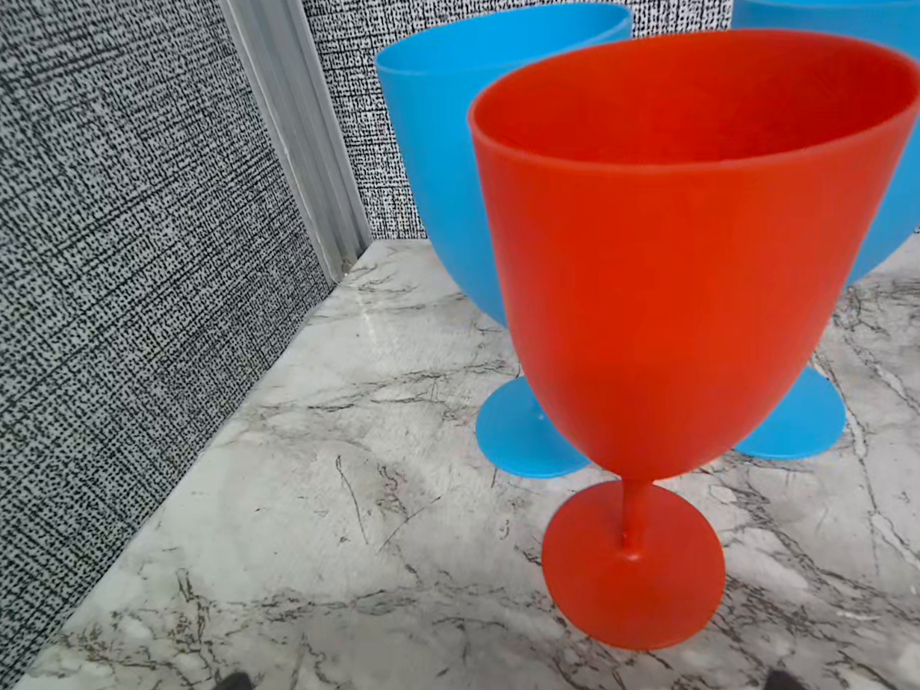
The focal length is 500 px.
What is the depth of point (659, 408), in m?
0.109
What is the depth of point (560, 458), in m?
0.254
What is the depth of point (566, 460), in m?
0.252
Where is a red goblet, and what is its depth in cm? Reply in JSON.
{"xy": [685, 115], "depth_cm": 12.8}
